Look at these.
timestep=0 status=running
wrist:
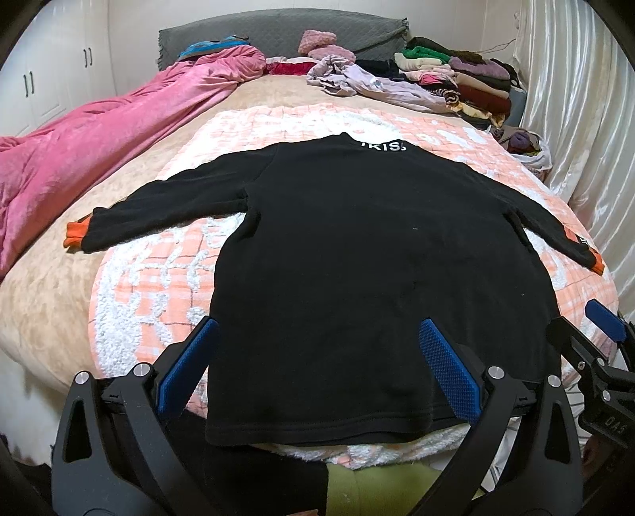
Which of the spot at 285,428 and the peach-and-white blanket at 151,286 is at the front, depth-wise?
the spot at 285,428
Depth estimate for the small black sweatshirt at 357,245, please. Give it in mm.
246 millimeters
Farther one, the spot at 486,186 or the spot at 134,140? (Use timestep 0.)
the spot at 134,140
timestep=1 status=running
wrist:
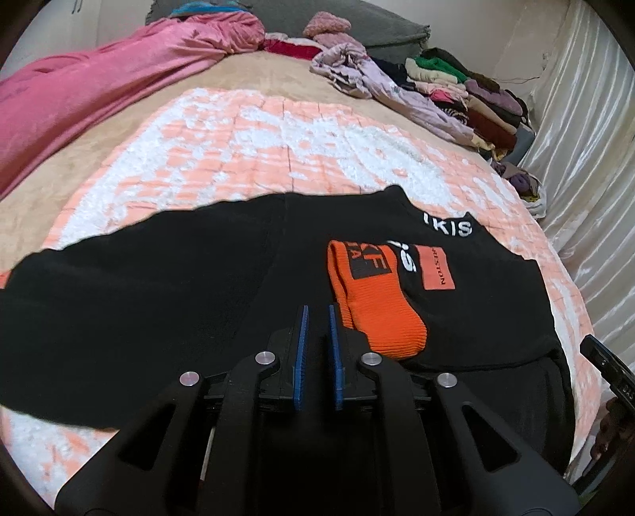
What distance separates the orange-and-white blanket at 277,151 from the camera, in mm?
282 millimeters
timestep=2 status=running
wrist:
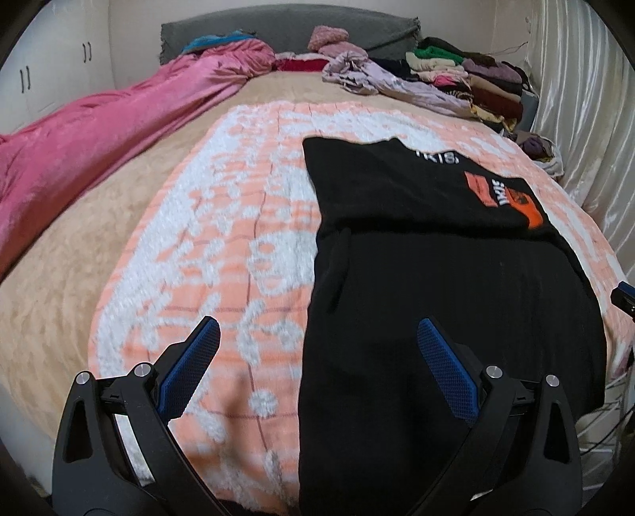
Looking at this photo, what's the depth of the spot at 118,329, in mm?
144 millimeters
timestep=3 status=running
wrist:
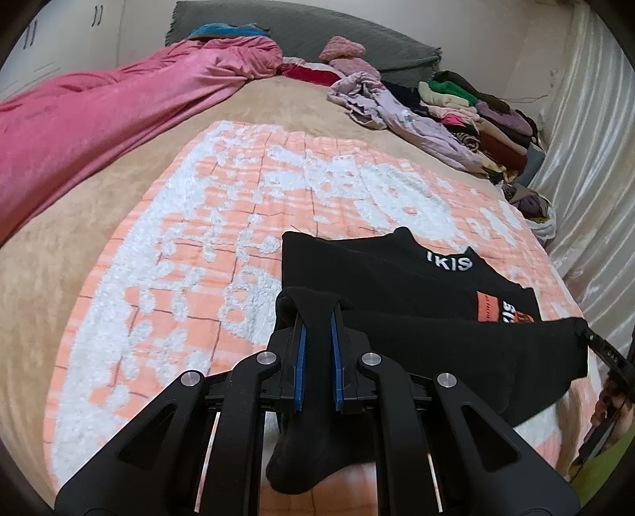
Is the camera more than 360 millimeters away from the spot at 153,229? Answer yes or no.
no
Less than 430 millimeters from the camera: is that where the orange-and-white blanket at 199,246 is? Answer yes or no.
yes
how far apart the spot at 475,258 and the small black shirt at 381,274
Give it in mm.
203 millimeters
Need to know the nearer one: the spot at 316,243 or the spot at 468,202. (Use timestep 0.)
the spot at 316,243
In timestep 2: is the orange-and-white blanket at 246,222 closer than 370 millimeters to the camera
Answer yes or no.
yes
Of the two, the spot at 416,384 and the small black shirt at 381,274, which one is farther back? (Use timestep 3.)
the small black shirt at 381,274
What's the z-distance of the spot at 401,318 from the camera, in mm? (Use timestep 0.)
197 millimeters
